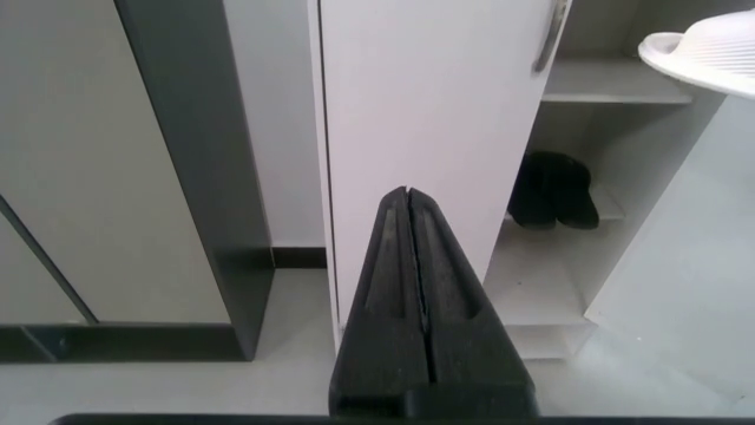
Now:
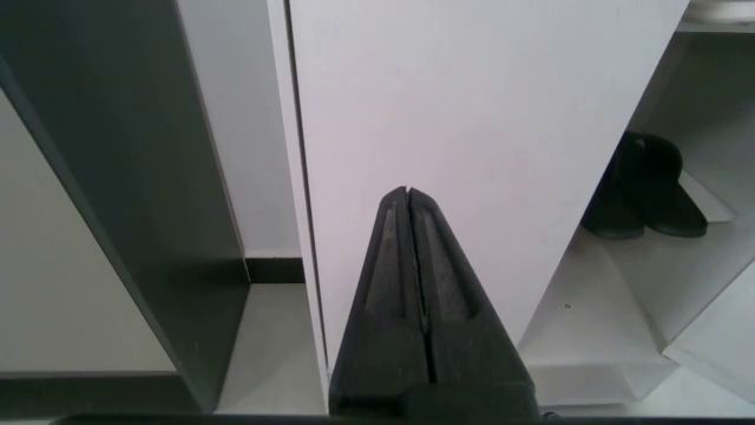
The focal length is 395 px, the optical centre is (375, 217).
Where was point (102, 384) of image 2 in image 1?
[173, 336]
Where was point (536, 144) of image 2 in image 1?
[471, 170]
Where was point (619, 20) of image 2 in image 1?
[508, 106]
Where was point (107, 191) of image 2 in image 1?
[203, 196]
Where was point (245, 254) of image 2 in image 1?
[272, 244]
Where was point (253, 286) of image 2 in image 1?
[276, 270]
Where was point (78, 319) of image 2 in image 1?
[171, 283]
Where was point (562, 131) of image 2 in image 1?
[485, 163]
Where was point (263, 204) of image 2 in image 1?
[289, 205]
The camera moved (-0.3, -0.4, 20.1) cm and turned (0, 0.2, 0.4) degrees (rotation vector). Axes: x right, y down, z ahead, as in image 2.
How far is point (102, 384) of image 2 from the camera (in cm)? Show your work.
Match in image 1: (173, 336)
Lens distortion: small
Without the rotation = (173, 336) rotated by (0, -0.2, -0.4) degrees = (172, 338)
Disparity in x = 172 − 102 = 70 px
Pixels from centre = 172 − 375 = -203 px
Depth = (focal length × move right − pixels from centre × move ahead) / disparity = (395 × (-0.3) − (-203) × 20.1) / 70 = (-118.5 − (-4080.3)) / 70 = 3961.8 / 70 = 56.6 cm
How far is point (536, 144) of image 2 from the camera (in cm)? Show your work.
Match in image 1: (471, 170)
Lens distortion: small
Without the rotation = (471, 170) rotated by (0, -0.2, -0.4) degrees = (469, 169)
Disparity in x = 469 − 536 = -67 px
Pixels from centre = 469 − 375 = 94 px
Depth = (focal length × move right − pixels from centre × move ahead) / disparity = (395 × (-0.3) − 94 × 20.1) / (-67) = (-118.5 − 1889.4) / (-67) = -2007.9 / (-67) = 30.0 cm
